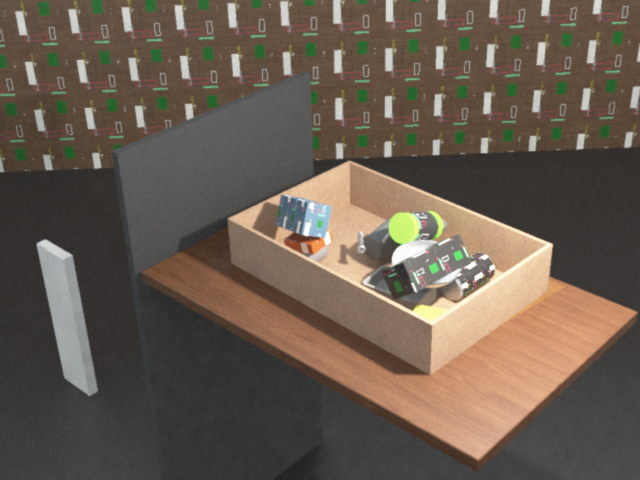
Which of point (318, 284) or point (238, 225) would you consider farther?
point (238, 225)

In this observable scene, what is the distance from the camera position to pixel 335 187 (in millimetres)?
2412

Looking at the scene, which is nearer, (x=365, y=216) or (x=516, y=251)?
(x=516, y=251)

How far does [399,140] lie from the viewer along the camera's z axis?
4.82 m

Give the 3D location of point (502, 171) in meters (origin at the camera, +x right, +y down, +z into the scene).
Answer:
(0.888, -0.333, 4.689)

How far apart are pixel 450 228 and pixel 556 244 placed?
197.5 cm

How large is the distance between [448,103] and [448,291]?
277.8 centimetres

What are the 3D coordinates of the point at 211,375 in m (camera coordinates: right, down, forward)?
(-0.289, 0.361, 2.568)

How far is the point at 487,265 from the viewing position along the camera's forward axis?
6.914ft

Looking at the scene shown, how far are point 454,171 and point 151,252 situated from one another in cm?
269.0

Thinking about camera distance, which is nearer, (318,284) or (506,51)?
(318,284)

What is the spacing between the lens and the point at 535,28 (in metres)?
4.54

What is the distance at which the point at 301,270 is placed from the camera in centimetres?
205.9

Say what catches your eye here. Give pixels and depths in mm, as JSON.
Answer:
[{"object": "box", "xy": [426, 267], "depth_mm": 1920}]

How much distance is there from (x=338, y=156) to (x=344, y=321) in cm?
289.6

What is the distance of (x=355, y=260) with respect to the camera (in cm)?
224.2

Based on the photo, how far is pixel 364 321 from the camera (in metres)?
1.97

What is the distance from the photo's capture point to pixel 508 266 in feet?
7.09
